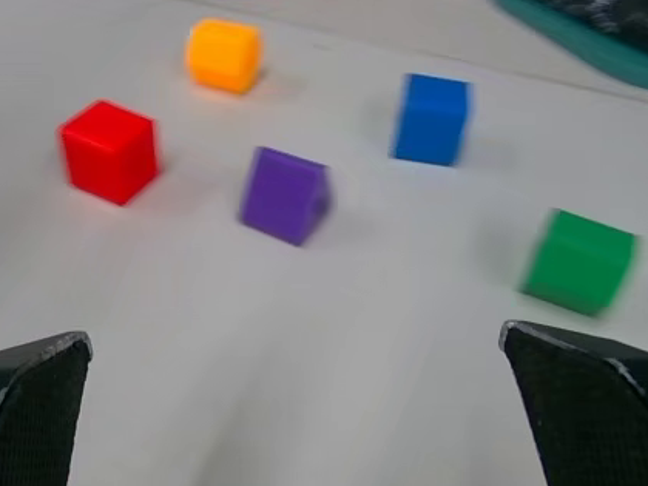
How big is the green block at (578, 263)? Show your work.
True size ≈ 3.0 cm
Endpoints: (535, 248), (623, 280)
Size in the image = √((623 - 535)² + (280 - 248)²) = 94 px
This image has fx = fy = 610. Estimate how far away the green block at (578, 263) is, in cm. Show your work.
Depth = focal length · true size / size in the image = 610 · 3.0 / 94 = 19.5 cm
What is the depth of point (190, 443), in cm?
18.0
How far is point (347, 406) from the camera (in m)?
0.19
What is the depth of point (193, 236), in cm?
24.3
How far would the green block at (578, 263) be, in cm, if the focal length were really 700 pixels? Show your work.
Depth = focal length · true size / size in the image = 700 · 3.0 / 94 = 22.3 cm
